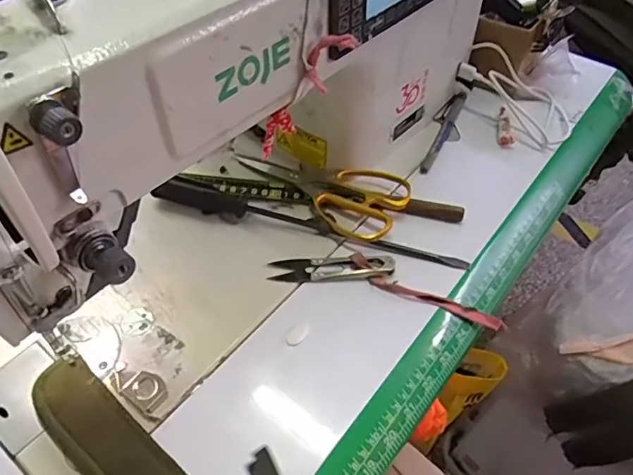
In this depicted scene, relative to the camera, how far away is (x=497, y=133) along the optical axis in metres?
0.539

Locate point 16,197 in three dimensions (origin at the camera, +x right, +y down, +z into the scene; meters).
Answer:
(-0.119, -0.016, 0.206)

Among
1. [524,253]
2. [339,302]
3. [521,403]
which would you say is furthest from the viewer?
[521,403]

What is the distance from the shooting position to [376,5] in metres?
0.372

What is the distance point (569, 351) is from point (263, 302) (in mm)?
473

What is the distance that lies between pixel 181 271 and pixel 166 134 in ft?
0.548

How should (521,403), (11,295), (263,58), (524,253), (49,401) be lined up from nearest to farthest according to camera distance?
(11,295)
(263,58)
(49,401)
(524,253)
(521,403)

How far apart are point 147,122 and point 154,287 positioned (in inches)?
7.10

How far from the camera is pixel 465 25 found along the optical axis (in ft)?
1.691

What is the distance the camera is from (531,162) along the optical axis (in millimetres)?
527

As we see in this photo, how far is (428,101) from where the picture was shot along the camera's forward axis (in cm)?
53.0

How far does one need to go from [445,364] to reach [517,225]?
15.6 centimetres

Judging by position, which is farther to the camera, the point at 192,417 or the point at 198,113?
the point at 192,417

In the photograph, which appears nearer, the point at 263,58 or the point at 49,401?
the point at 263,58

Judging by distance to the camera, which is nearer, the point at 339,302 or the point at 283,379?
the point at 283,379

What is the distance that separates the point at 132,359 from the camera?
1.224 feet

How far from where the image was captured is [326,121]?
0.462 m

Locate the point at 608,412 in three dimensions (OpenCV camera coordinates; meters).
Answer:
(0.381, 0.228, 0.678)

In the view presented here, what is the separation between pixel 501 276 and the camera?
444mm

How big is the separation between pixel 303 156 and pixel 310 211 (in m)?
0.063

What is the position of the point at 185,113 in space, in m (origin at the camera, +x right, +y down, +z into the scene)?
(-0.072, -0.068, 0.286)

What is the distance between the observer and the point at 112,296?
40.9 cm

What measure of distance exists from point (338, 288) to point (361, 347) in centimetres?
5.5
